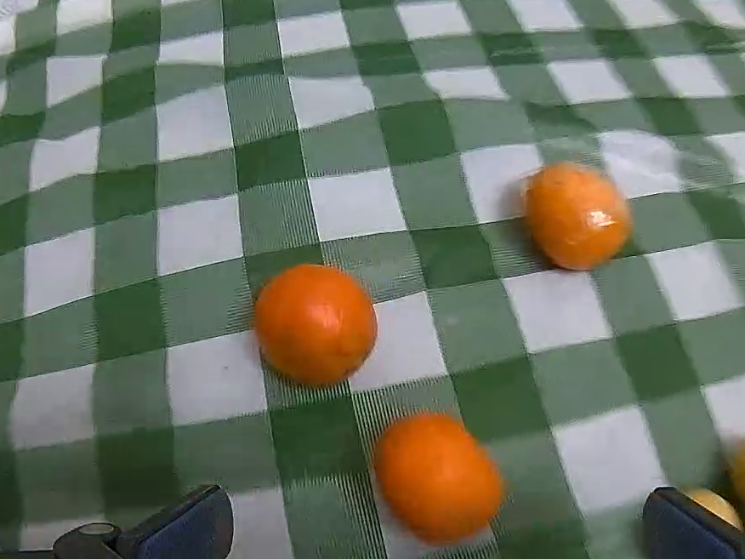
The direction the green-and-white checked cloth at (126, 45) must move sideways to be horizontally centred in the image is right.
Relative to the orange at (315, 322), the green-and-white checked cloth at (126, 45) is, in the camera's directions, 4.7 inches left, 5.5 inches up and 3.2 inches forward.
